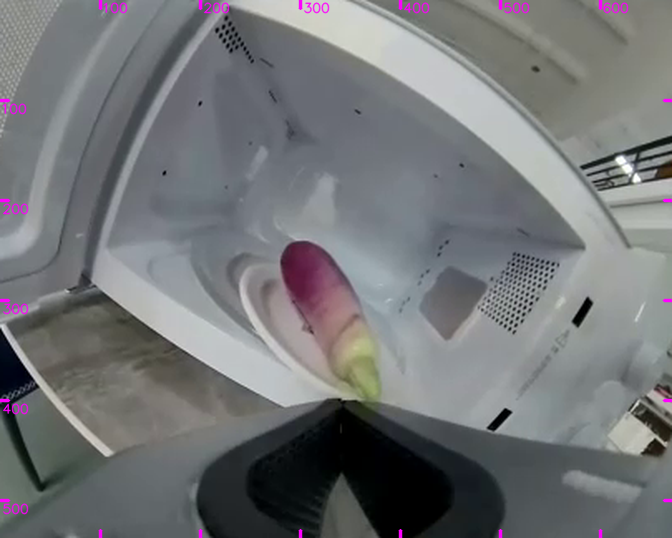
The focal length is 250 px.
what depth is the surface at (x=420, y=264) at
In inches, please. 15.0 inches
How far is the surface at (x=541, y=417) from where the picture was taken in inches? 5.3 inches
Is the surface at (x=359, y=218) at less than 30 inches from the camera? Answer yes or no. Yes
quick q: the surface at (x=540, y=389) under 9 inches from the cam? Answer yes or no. Yes
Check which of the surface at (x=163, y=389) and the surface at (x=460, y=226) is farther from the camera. The surface at (x=460, y=226)
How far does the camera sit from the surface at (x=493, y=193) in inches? 7.5 inches
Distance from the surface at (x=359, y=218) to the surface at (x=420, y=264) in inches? 4.8 inches
